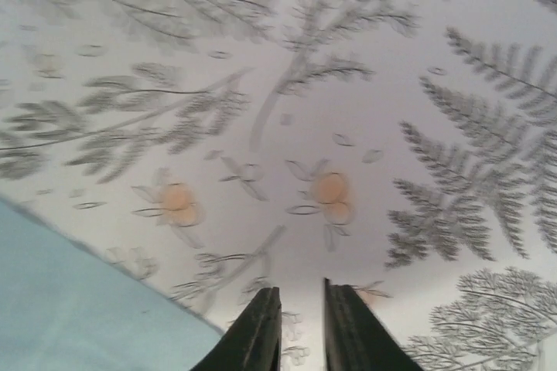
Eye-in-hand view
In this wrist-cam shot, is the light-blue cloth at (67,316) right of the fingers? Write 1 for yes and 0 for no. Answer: 0
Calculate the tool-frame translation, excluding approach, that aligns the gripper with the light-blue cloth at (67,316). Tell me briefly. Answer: Go 9.2 centimeters left and 2.7 centimeters down.
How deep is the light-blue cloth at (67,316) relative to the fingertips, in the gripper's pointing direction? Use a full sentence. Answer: Along where the gripper points, the separation between its tips and the light-blue cloth at (67,316) is 1.9 centimeters.
